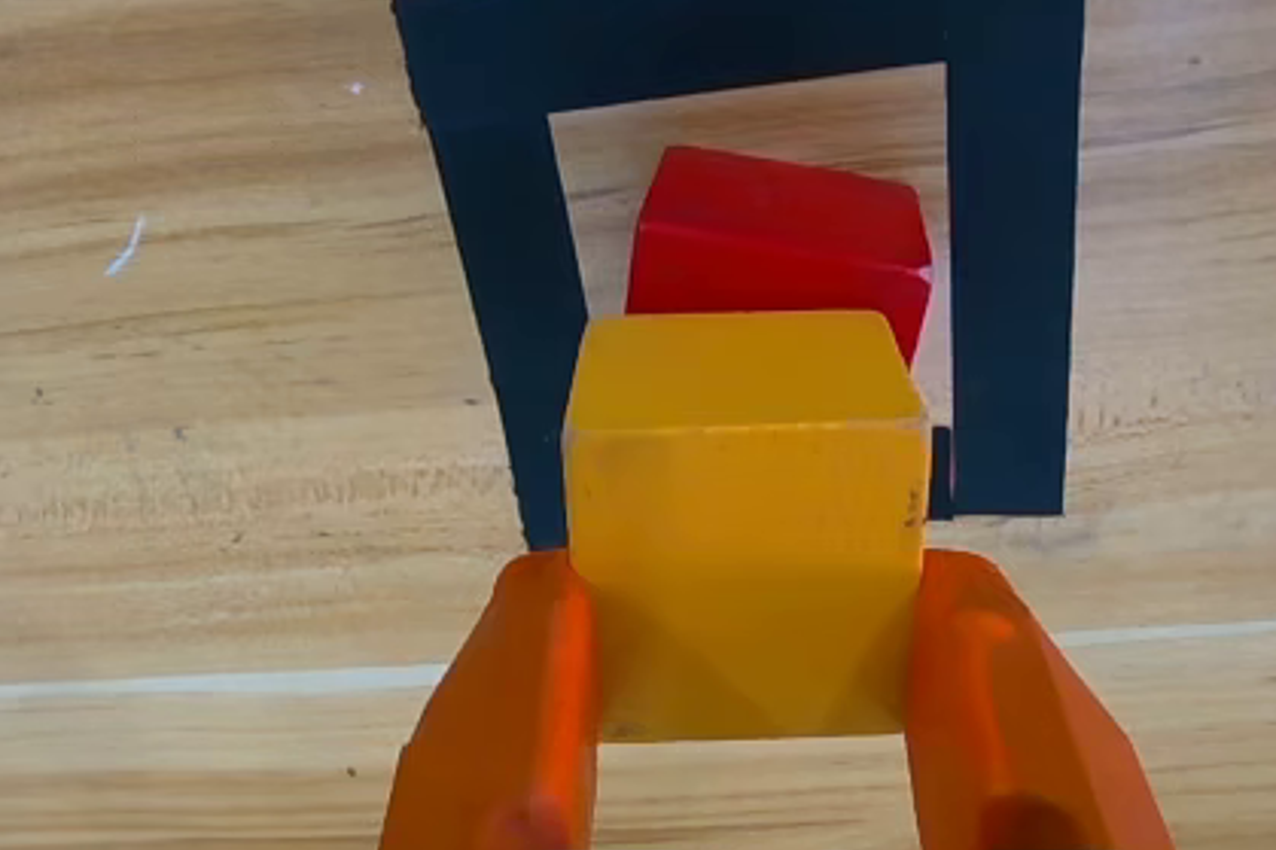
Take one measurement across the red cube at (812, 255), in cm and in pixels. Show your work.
Actual size ≈ 3.9 cm
Edge pixels: (638, 223), (929, 277)
Size in pixels = √((929 - 638)² + (277 - 223)²) = 296 px
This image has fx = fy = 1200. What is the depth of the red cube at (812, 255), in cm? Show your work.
Distance from the camera = focal length × actual size / size in pixels = 1200 × 3.9 / 296 = 15.8 cm
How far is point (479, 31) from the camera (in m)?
0.183
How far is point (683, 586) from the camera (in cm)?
13.3
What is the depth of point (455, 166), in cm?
19.5
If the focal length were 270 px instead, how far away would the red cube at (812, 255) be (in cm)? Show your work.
Distance from the camera = focal length × actual size / size in pixels = 270 × 3.9 / 296 = 3.6 cm
